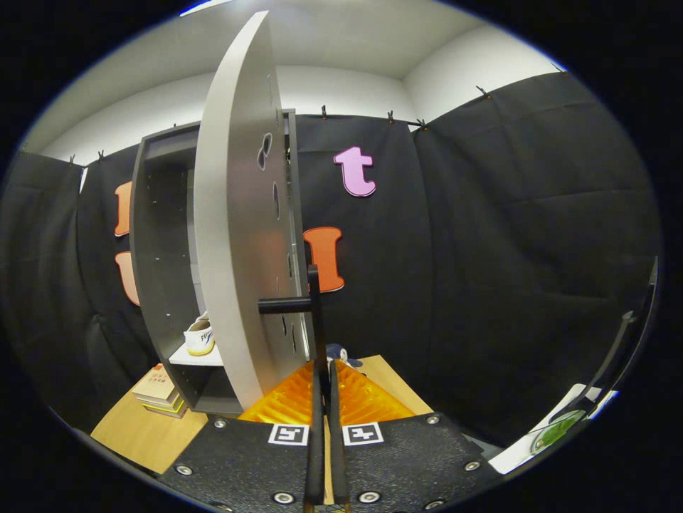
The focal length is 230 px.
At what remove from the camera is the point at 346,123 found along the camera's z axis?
93.4cm

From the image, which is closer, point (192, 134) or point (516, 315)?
point (192, 134)

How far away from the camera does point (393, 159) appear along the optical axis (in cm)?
97.5

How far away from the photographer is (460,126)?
773 millimetres

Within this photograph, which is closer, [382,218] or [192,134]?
[192,134]

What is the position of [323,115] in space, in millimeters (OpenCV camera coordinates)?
(-70, -765, 913)

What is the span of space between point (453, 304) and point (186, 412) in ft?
3.791

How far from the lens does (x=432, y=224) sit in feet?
3.383

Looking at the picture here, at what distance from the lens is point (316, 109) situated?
0.963 metres

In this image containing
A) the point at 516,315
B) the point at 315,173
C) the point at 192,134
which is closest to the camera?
the point at 192,134

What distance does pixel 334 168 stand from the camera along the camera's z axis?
3.025 ft

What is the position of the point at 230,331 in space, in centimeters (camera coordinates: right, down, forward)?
(-5.0, 3.9, 9.2)

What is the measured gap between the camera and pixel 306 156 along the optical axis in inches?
35.45

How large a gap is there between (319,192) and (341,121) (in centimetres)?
44.4

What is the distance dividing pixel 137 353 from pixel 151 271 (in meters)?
0.822

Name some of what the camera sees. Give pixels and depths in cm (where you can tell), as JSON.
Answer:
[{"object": "light wooden floor board", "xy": [146, 431]}, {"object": "shoe cabinet", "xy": [160, 235], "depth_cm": 45.5}, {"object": "thin vertical handle", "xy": [315, 307]}, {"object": "door", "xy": [235, 214]}]

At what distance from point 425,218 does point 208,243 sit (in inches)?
40.80

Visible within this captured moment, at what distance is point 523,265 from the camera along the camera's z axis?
2.130ft
